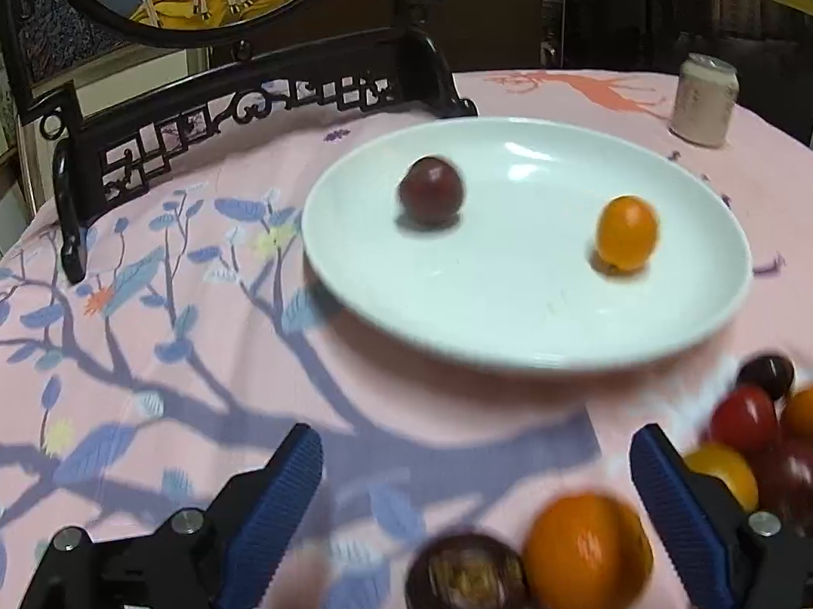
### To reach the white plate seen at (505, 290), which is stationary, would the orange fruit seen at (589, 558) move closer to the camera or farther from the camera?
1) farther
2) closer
1)

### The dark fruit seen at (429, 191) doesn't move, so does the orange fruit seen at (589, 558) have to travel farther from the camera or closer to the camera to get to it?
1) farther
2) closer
1)

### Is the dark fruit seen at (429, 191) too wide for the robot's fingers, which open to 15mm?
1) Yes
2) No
1)

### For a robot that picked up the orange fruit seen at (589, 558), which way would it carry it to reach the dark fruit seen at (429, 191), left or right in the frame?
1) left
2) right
1)

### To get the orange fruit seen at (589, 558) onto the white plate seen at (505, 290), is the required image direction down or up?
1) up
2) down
1)

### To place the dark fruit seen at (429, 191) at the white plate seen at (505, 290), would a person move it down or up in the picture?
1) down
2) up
1)

